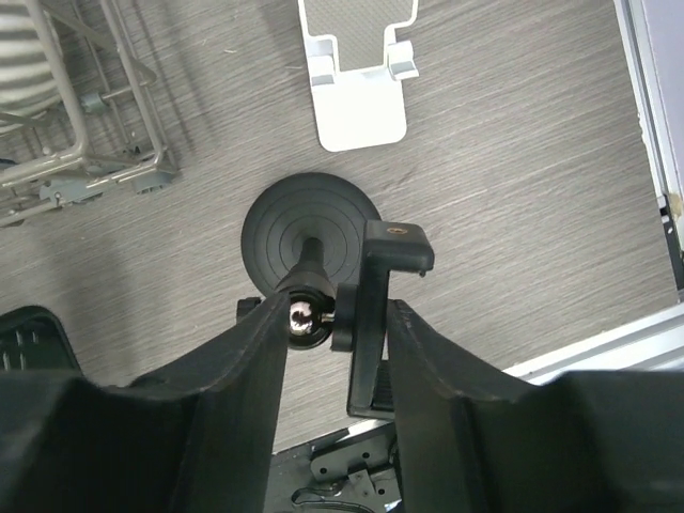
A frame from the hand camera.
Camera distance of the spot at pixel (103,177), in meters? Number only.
0.223
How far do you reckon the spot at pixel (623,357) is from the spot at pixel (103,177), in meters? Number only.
0.423
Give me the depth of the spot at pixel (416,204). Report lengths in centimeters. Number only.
33.1
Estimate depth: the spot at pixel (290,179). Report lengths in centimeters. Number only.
31.1
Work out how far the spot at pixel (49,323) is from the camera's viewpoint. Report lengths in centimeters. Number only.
24.0
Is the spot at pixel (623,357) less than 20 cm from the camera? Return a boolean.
false
